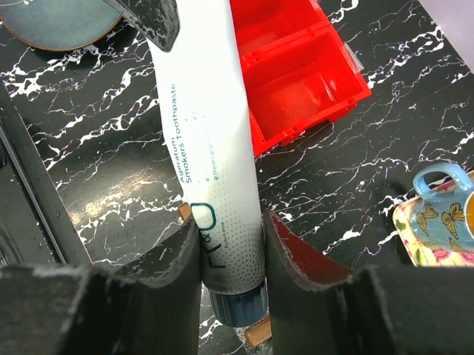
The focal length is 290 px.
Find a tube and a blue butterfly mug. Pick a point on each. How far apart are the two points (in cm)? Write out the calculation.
Tube: pixel (200, 81), depth ~ 10.5 cm
Blue butterfly mug: pixel (441, 222), depth ~ 37.4 cm
Gap across the image ~ 29.2 cm
Depth gap = 37.4 - 10.5 = 26.9 cm
Total distance = sqrt(gap across the image**2 + depth gap**2) = sqrt(29.2**2 + 26.9**2) = 39.7 cm
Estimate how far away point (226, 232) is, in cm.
12.0
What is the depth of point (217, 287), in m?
0.129
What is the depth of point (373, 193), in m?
0.460
